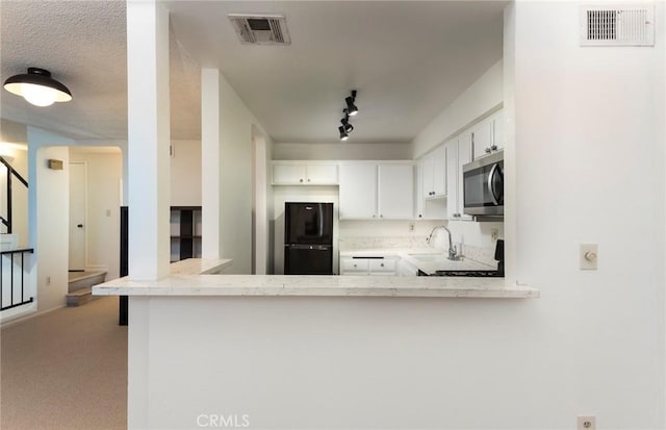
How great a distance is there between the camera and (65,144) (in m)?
4.41

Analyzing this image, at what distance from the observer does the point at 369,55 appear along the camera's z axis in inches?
78.3

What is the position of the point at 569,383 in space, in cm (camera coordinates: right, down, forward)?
(113, 80, 143)

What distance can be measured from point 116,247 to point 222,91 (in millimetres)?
5392

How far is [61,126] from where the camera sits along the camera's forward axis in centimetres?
396

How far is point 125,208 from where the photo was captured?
382 centimetres

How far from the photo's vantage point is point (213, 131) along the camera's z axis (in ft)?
7.07

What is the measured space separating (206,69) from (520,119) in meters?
2.06

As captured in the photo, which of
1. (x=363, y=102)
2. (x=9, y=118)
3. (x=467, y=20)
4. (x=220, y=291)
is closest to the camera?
(x=220, y=291)

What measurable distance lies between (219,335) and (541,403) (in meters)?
1.57

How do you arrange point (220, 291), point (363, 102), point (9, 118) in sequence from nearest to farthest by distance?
point (220, 291), point (363, 102), point (9, 118)

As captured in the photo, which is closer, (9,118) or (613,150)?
(613,150)

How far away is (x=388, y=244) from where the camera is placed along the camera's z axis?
4.70m

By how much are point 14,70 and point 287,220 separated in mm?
2840

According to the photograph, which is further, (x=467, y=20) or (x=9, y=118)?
(x=9, y=118)

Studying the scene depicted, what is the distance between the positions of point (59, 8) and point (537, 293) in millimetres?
2815

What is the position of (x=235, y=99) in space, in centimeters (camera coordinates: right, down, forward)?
(-85, -101, 262)

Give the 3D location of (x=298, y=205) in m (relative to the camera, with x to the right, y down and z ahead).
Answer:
(-0.48, -0.13, 4.11)

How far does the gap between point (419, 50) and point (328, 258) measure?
278cm

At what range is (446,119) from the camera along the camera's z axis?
10.0ft

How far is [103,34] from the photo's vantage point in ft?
6.06

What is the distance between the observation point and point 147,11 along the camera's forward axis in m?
1.45

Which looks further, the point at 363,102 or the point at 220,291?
the point at 363,102
